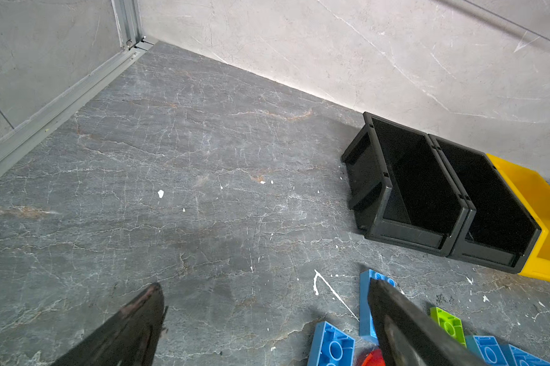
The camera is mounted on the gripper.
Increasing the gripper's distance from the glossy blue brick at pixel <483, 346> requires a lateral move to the left.
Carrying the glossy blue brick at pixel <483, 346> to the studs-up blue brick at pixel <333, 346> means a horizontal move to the left in the frame.
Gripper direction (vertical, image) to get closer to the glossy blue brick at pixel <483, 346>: down.
